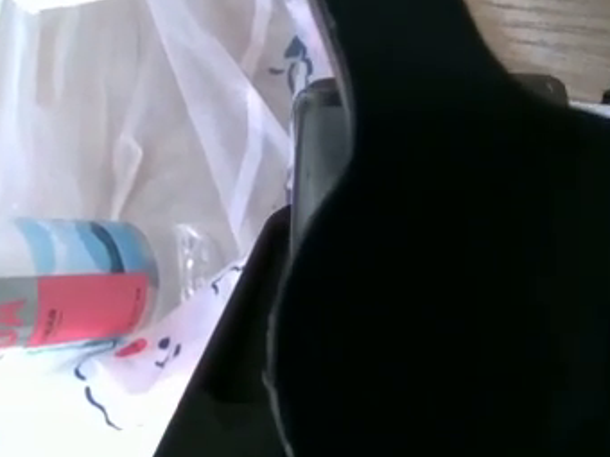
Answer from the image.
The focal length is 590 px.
What's farther from the viewpoint: the surface at <47, 303> or the surface at <94, 196>?
Answer:
The surface at <94, 196>
Quick one: the surface at <273, 126> nearer the lens than the surface at <54, 300>? Return a boolean.
Answer:
False
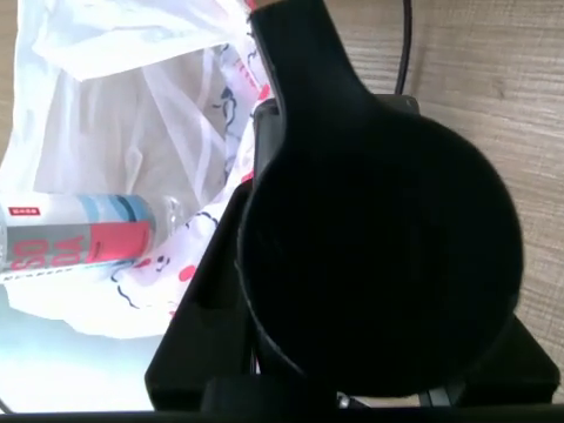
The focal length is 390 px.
What's farther from the viewpoint: the surface at <143, 313> or the surface at <24, 121>?
Answer:
The surface at <24, 121>
Quick one: the surface at <53, 46> nearer the lens than the surface at <544, 86>? Return a boolean.
Answer:
False
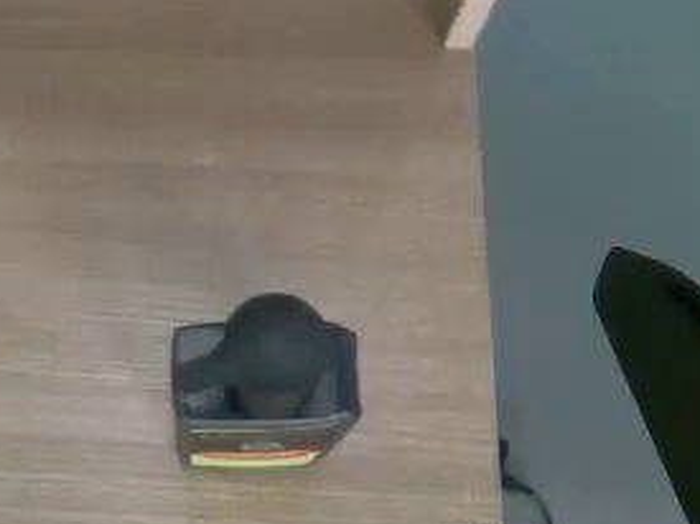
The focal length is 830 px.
What's farther from the viewpoint: the surface at <650, 522> or the surface at <393, 143>?
Answer:
The surface at <650, 522>
Quick one: the surface at <14, 273> nearer the lens than the surface at <520, 413>? Return a boolean.
Answer:
True
